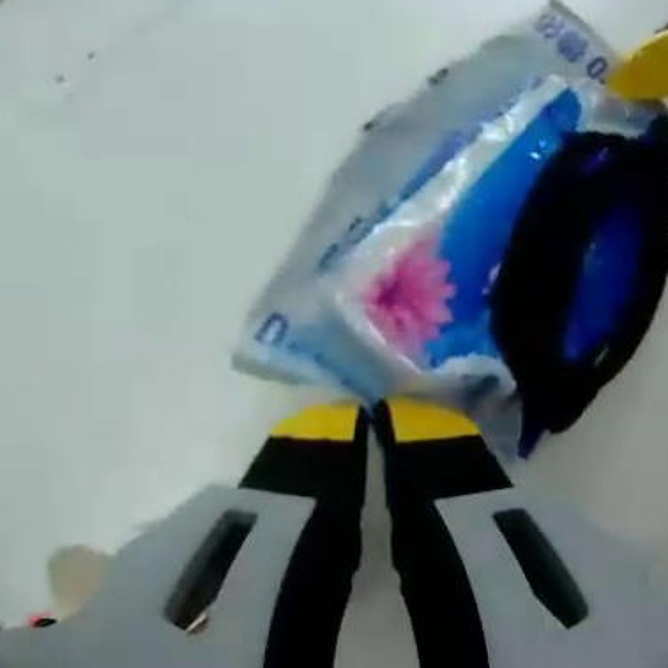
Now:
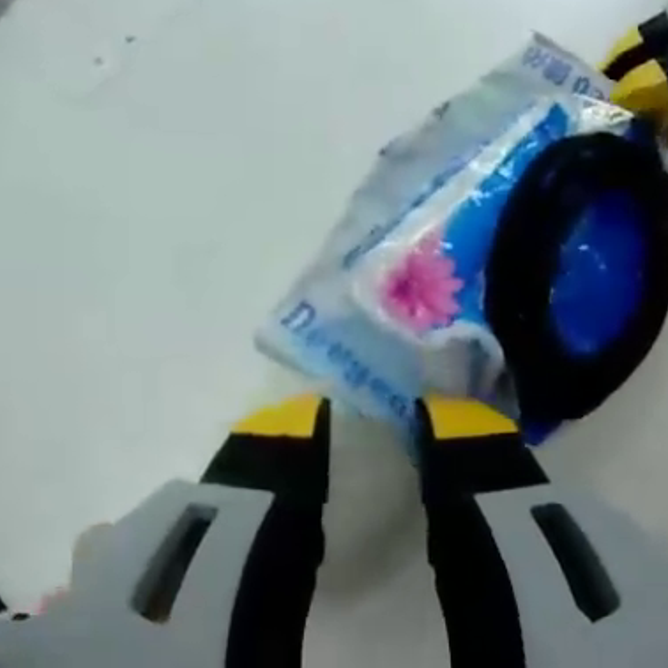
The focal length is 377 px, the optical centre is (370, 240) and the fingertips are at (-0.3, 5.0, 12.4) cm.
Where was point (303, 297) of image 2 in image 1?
[274, 307]
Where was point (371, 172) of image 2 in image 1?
[353, 151]
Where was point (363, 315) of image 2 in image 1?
[342, 326]
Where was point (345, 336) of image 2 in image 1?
[325, 347]
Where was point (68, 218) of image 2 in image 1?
[45, 231]
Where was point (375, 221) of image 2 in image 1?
[357, 213]
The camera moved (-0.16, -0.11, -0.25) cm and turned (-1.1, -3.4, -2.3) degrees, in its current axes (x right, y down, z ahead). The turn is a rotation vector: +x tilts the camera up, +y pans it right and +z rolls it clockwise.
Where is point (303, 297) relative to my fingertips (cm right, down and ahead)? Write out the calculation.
In image 1: (274, 307)
Lens distortion: small
With the camera's turn undone = (274, 307) rotated by (1.1, 3.4, 2.3) degrees = (295, 295)
Shift in x = 295 - 303 = -8 px, too small to triangulate
Estimated depth ~ 14.5 cm
Right of the camera = (x - centre x) * depth / focal length = (303 - 370) * 14.5 / 377 = -2.6 cm
Down from the camera = (y - centre y) * depth / focal length = (297 - 240) * 14.5 / 377 = 2.2 cm
From the fingertips = (right, down, depth) - fingertips = (-2.6, 2.2, 14.5) - (-0.3, 5.0, 12.4) = (-2.3, -2.8, 2.1) cm
Between the fingers? no
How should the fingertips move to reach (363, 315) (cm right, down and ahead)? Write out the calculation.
In image 1: (342, 326)
Lens distortion: small
With the camera's turn undone = (342, 326) rotated by (1.1, 3.4, 2.3) degrees = (361, 317)
Shift in x = 361 - 363 = -2 px, too small to triangulate
Estimated depth ~ 13.6 cm
Right of the camera = (x - centre x) * depth / focal length = (363 - 370) * 13.6 / 377 = -0.3 cm
Down from the camera = (y - centre y) * depth / focal length = (315 - 240) * 13.6 / 377 = 2.7 cm
From the fingertips = (right, down, depth) - fingertips = (-0.3, 2.7, 13.6) - (-0.3, 5.0, 12.4) = (0.0, -2.3, 1.2) cm
Between the fingers? no
